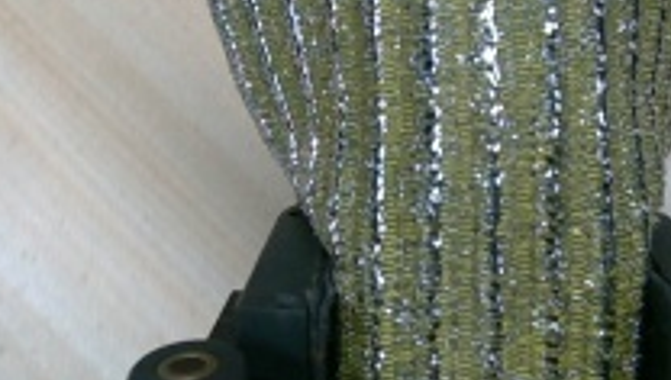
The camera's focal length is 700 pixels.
**Would you say the silver-and-gold striped scouring sponge at [482, 66] or the spot at pixel [104, 268] is farther from the camera?**
the spot at pixel [104, 268]

**Which sits further from the lens, the spot at pixel [153, 111] or the spot at pixel [533, 275]?**
the spot at pixel [153, 111]

**Find the distance between the spot at pixel [120, 210] and the camera. (in centimeters)**
17cm

**How far from the spot at pixel [533, 275] is the silver-and-gold striped scouring sponge at [482, 66], in centimeters?**
2cm

**Guess how far the spot at pixel [240, 207] is from the lens. (in centimeters)**
17cm

